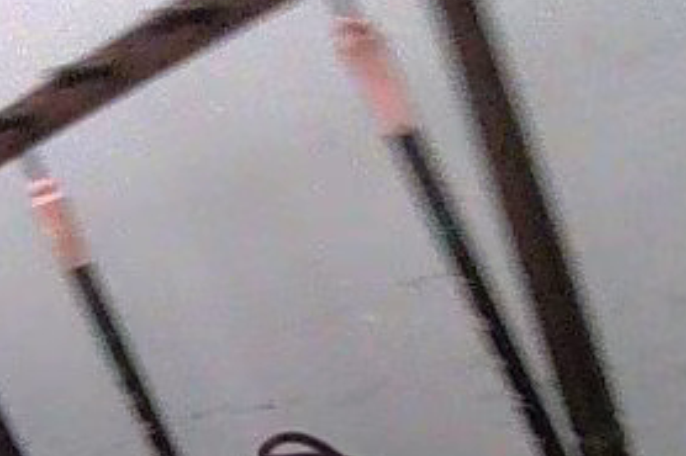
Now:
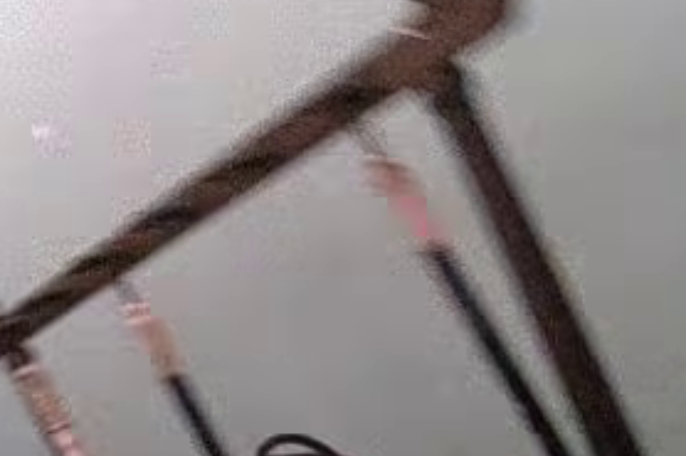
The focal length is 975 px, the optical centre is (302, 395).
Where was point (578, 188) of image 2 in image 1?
[532, 105]
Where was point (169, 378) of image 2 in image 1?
[74, 269]
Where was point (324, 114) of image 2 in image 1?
out of view
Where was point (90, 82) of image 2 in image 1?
out of view
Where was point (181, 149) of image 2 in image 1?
[95, 25]
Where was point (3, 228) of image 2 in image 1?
out of view
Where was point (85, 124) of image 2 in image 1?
out of view
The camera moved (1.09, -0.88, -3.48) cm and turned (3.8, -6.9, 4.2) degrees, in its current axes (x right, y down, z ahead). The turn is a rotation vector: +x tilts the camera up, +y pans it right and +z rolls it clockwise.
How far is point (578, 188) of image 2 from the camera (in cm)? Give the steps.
Same point in image 1: (532, 105)
Lens distortion: small
Without the rotation = (532, 105) rotated by (-3.8, 6.9, -4.2) degrees = (634, 145)
Shift in x = 634 − 578 = 56 px
Pixels from centre = 634 − 302 = 332 px
Depth = (focal length × move right − pixels from centre × move ahead) ÷ shift = (975 × 1.09 − 332 × (-3.48)) ÷ 56 = (1062.75 − (-1155.36)) ÷ 56 = 2218.11 ÷ 56 = 39.6 cm
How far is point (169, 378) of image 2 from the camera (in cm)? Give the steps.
Same point in image 1: (74, 269)
Lens distortion: small
Without the rotation = (74, 269) rotated by (-3.8, 6.9, -4.2) degrees = (190, 349)
Shift in y = 349 − 378 = -29 px
Pixels from centre = 349 − 395 = -46 px
Depth = (focal length × move down − pixels from centre × move ahead) ÷ shift = (975 × (-0.88) − (-46) × (-3.48)) ÷ (-29) = (-858 − 160.08) ÷ (-29) = -1018.08 ÷ (-29) = 35.1 cm
